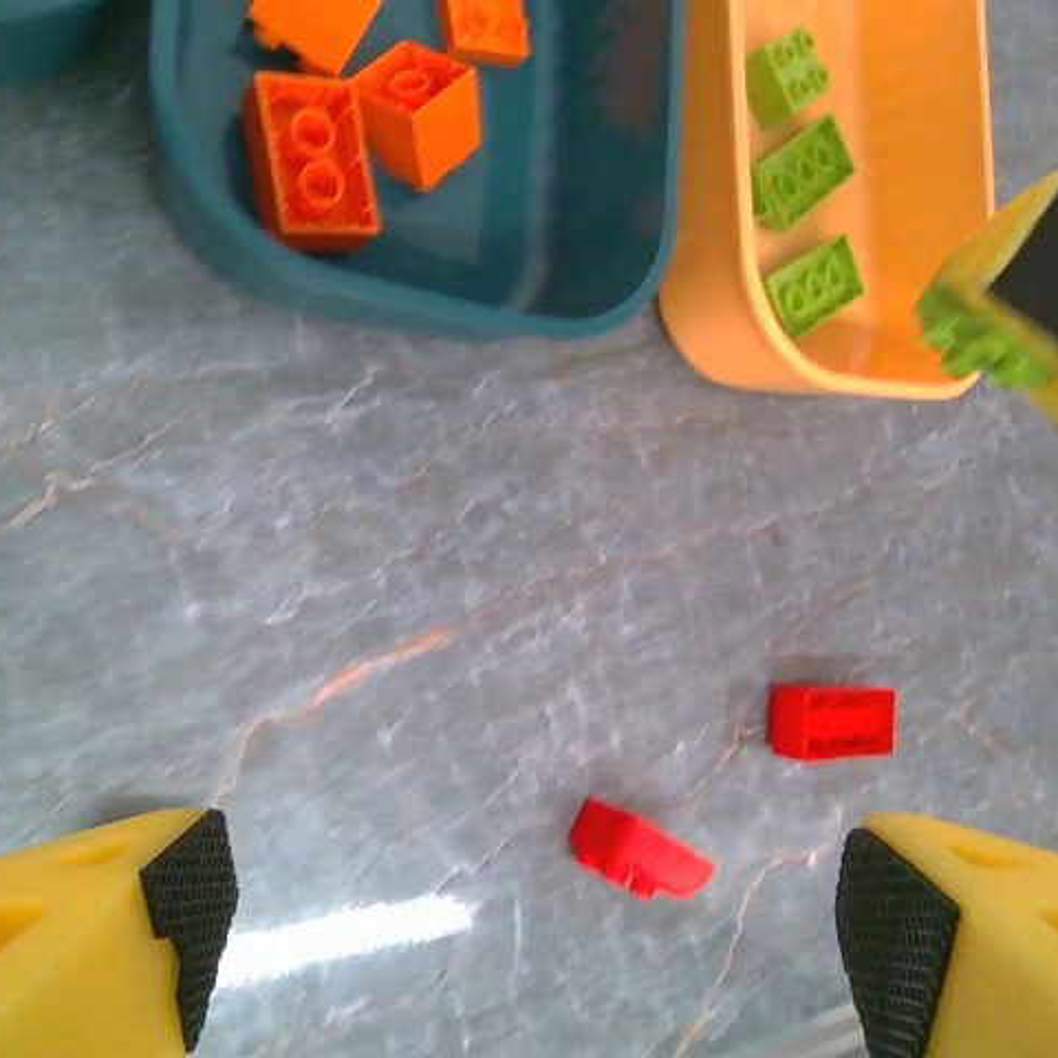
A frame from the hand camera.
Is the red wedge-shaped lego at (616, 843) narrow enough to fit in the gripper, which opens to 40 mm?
yes
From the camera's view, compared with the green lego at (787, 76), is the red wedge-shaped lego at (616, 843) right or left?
left
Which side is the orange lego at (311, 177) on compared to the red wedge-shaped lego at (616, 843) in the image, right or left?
left
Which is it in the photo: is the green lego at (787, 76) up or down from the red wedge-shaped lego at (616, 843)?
up
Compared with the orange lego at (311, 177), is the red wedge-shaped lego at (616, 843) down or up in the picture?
down
